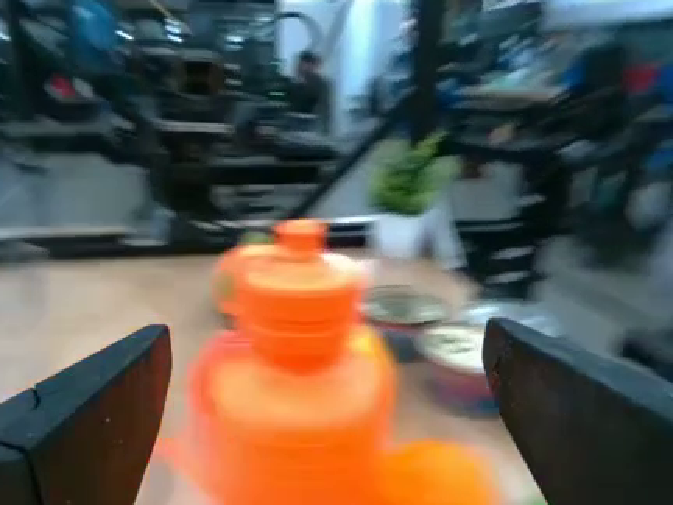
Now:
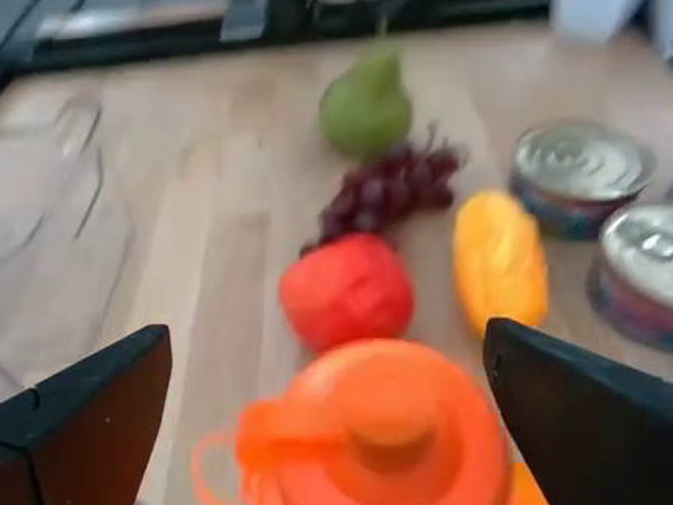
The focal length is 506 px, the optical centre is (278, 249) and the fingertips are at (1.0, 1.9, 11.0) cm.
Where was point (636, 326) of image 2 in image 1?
[459, 398]
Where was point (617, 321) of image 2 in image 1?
[447, 399]
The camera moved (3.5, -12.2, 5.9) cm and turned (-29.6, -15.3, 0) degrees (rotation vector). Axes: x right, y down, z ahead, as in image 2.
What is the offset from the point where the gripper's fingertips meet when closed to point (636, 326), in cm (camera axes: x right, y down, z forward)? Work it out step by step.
Match in image 1: (459, 398)
Lens distortion: small
Without the rotation = (459, 398) rotated by (29.6, 15.3, 0) degrees = (629, 131)
Parallax in y = 131 - 326 = -195 px
Pixels from centre = 131 - 249 = -118 px
Depth = (focal length * move down - pixels from centre * move ahead) / parallax = (506 * (-12.2) - (-118) * 5.9) / (-195) = (-6173.2 - (-696.2)) / (-195) = -5477 / (-195) = 28.1 cm
Right of the camera ≈ 20.1 cm
Down from the camera ≈ 4.3 cm
Offset = (right, down, depth) - fingertips = (20.1, 4.3, 28.1) - (1.0, 1.9, 11.0) = (19.1, 2.4, 17.1) cm
Between the fingers? no
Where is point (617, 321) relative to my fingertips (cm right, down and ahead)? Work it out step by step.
Match in image 1: (447, 399)
Lens distortion: small
Without the rotation = (447, 399) rotated by (29.6, 15.3, 0) degrees = (614, 132)
Parallax in y = 132 - 321 = -189 px
Pixels from centre = 132 - 249 = -117 px
Depth = (focal length * move down - pixels from centre * move ahead) / parallax = (506 * (-12.2) - (-117) * 5.9) / (-189) = (-6173.2 - (-690.3)) / (-189) = -5482.9 / (-189) = 29.0 cm
Right of the camera ≈ 19.7 cm
Down from the camera ≈ 4.2 cm
Offset = (right, down, depth) - fingertips = (19.7, 4.2, 29.0) - (1.0, 1.9, 11.0) = (18.7, 2.3, 18.0) cm
Between the fingers? no
